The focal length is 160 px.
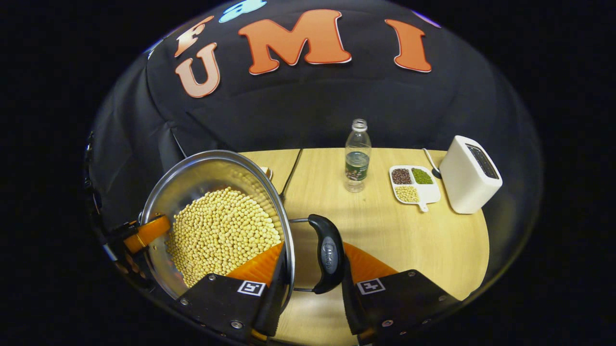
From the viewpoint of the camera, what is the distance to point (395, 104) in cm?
43.5

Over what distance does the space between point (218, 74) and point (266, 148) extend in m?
0.469

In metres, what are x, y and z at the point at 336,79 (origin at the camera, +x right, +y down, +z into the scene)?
(0.090, -0.367, 0.405)

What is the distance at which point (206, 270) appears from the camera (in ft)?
0.479

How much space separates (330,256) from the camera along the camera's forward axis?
0.365ft

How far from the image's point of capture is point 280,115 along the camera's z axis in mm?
562

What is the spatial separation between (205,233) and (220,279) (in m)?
0.165

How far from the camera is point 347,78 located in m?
0.394

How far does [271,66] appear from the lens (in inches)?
14.73

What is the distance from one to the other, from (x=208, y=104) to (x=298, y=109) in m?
0.416

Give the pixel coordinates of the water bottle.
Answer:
(357,156)

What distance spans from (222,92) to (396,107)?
0.683m

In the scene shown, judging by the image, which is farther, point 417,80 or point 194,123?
point 194,123

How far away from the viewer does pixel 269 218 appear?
192 mm

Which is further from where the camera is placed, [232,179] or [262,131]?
[262,131]

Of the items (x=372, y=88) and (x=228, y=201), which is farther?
(x=372, y=88)

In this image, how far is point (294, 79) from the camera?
1.386ft

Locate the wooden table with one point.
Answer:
(385, 240)

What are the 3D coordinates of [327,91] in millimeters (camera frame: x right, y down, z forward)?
(65, -337, 453)
